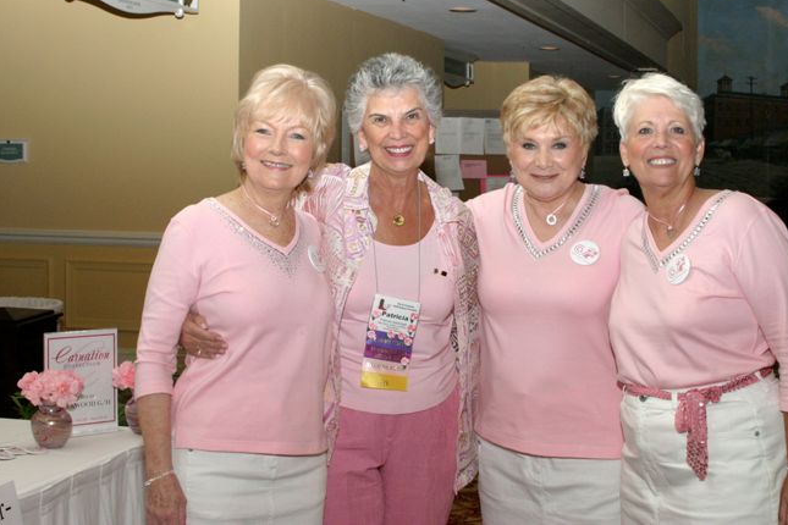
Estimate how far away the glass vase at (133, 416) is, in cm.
275.0
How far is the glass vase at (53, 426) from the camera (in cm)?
276.8
